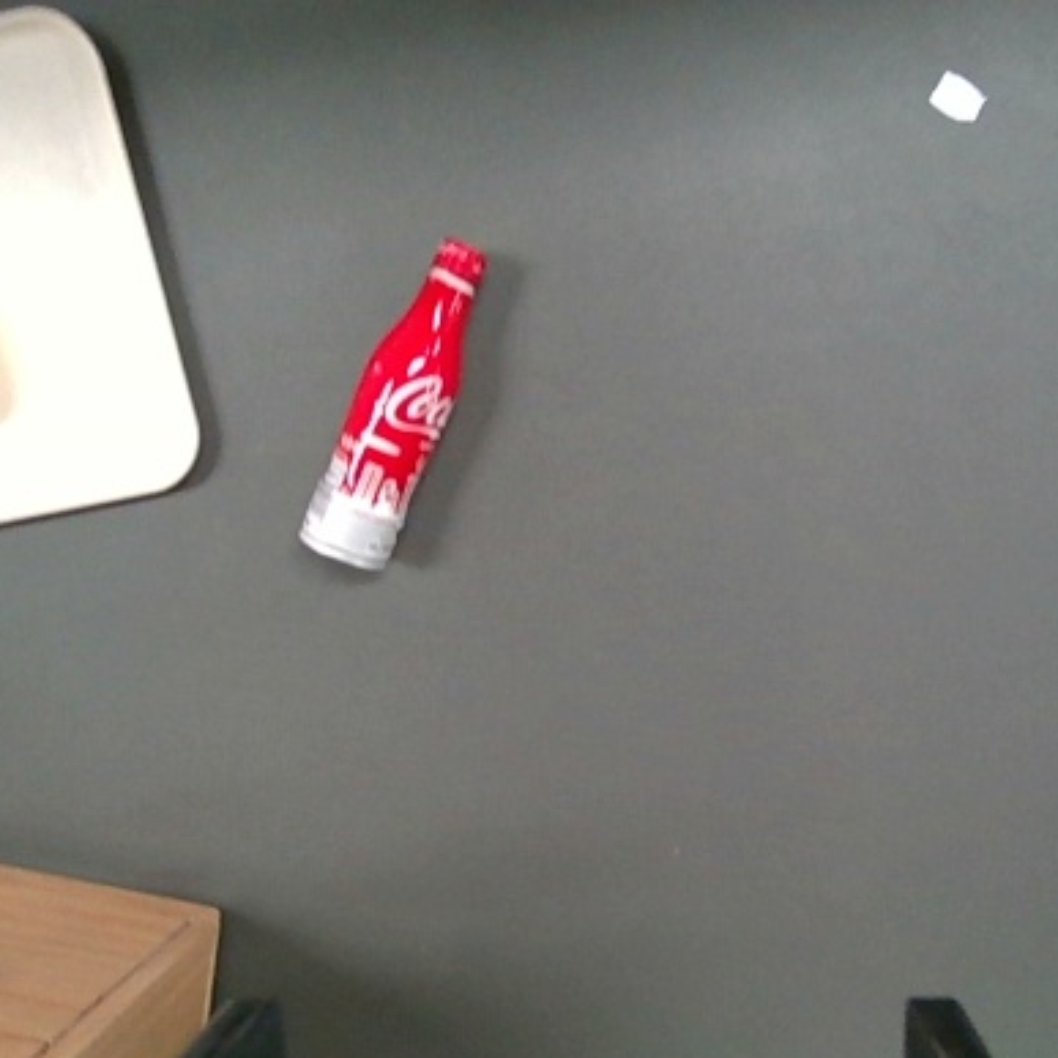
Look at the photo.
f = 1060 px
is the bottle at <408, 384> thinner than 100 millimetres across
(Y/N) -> Y
